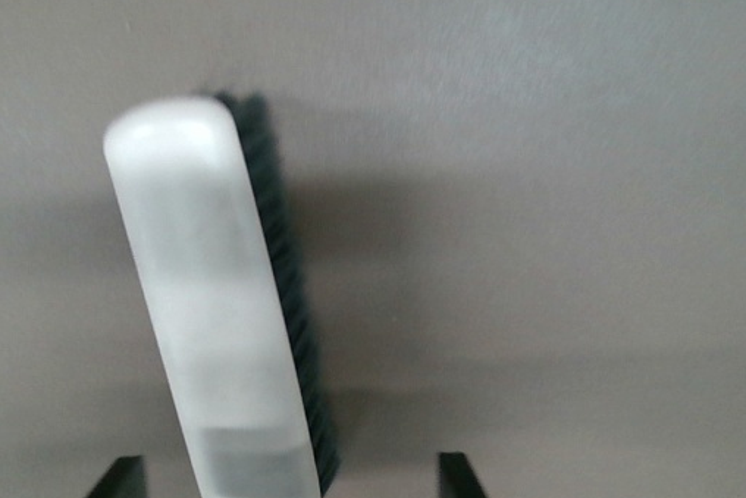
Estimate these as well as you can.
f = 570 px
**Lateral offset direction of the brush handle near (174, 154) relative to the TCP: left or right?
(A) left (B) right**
A

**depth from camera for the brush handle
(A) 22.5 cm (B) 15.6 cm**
B

